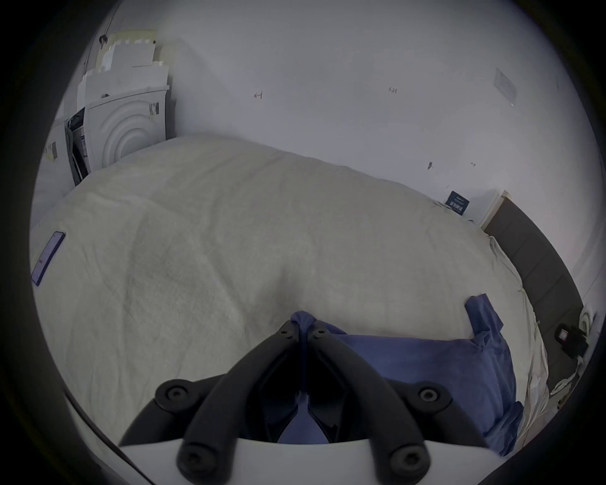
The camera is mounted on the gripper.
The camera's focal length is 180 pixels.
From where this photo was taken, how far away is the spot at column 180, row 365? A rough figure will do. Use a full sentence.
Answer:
Measured from the camera, the spot at column 180, row 365 is 14 centimeters away.
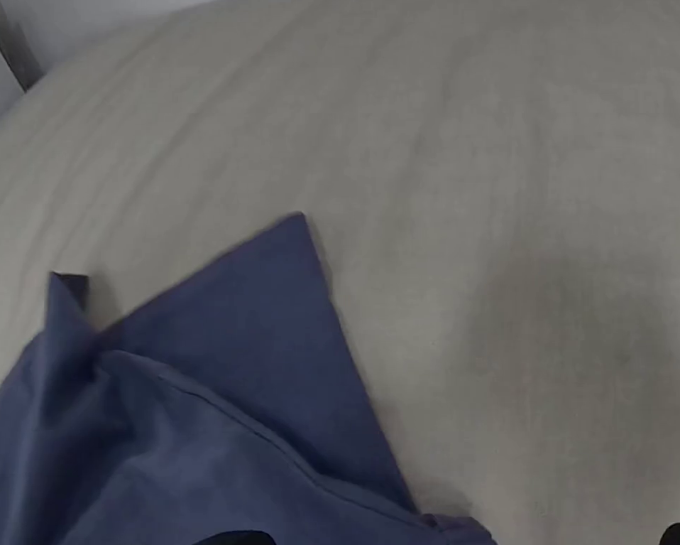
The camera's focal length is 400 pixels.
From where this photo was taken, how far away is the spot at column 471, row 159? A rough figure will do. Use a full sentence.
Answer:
Measured from the camera, the spot at column 471, row 159 is 23 centimeters away.
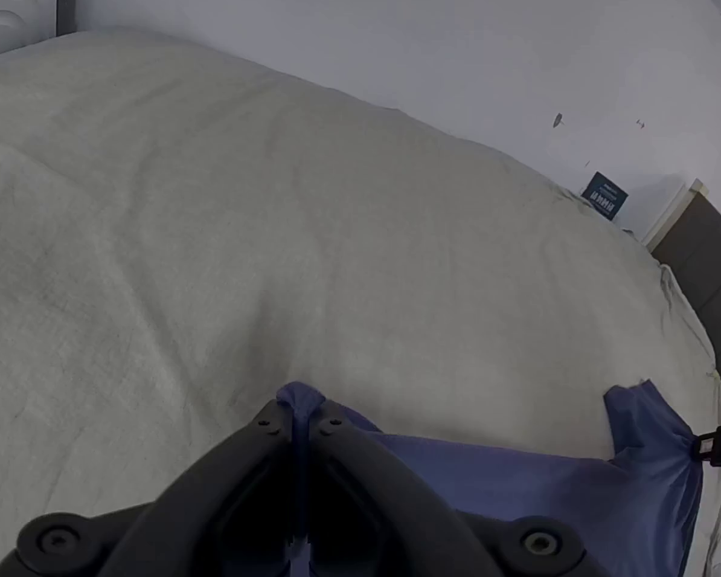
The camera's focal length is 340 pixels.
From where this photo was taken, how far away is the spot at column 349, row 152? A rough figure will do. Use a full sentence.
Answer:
Measured from the camera, the spot at column 349, row 152 is 52 centimeters away.
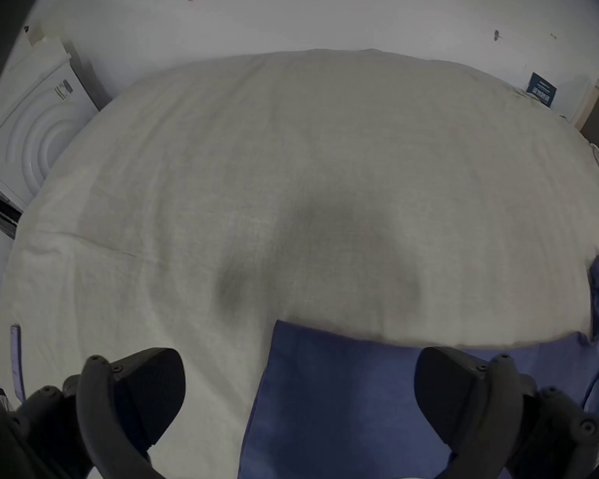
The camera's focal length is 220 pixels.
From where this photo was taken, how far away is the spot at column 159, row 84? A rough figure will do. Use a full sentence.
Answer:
Measured from the camera, the spot at column 159, row 84 is 47 centimeters away.
